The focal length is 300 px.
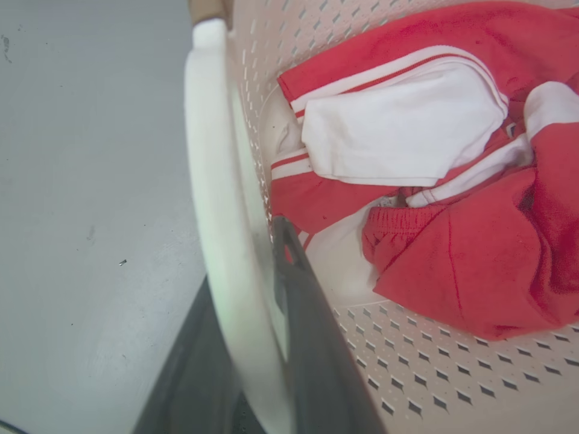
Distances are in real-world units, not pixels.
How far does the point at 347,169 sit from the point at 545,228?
15.1 cm

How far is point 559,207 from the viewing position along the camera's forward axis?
0.213m

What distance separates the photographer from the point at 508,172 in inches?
9.26

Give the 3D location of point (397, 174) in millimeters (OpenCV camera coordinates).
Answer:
(82, -33, 229)

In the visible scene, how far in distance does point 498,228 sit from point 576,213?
5.0 centimetres

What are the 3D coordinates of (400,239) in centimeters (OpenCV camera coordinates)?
(8.6, 1.7, 23.4)

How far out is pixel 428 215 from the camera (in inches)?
8.92

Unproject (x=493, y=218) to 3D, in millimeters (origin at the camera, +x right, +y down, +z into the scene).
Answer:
(147, 1, 220)

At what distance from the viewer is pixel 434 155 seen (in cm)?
23.4

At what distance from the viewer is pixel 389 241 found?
9.40 inches

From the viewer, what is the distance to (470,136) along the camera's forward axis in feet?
0.768

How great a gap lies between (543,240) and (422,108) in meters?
0.130

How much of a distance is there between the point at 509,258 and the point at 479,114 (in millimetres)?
109

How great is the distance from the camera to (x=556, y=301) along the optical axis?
0.206 metres

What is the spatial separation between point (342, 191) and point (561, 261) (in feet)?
0.539

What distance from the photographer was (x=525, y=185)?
222 millimetres

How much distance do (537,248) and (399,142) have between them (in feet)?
0.400

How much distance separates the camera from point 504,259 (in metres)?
0.218
